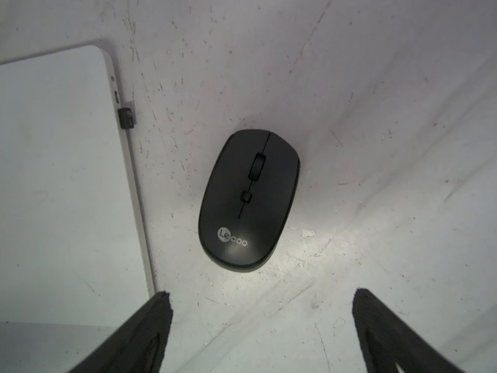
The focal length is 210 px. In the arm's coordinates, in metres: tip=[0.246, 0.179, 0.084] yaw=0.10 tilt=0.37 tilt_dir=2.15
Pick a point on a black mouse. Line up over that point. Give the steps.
Black mouse: pixel (252, 184)
Spot straight below the gripper: (272, 254)
Error right in the picture ~ -0.015 m
Error up in the picture ~ 0.043 m
Picture right, in the arm's axes = (cos(yaw), sin(yaw)) = (cos(0.10), sin(0.10)) = (0.995, 0.100)
Picture up, in the arm's axes = (-sin(yaw), cos(yaw)) = (-0.100, 0.995)
Move = error right * picture right + error up * picture up = -0.015 * (0.995, 0.100) + 0.043 * (-0.100, 0.995) = (-0.019, 0.041) m
New position = tip + move = (0.246, 0.179) + (-0.019, 0.041) = (0.227, 0.220) m
Length of the move = sqrt((-0.019)**2 + 0.041**2) = 0.045 m
Already lined up (within 0.02 m)? 0.045 >= 0.02, so no
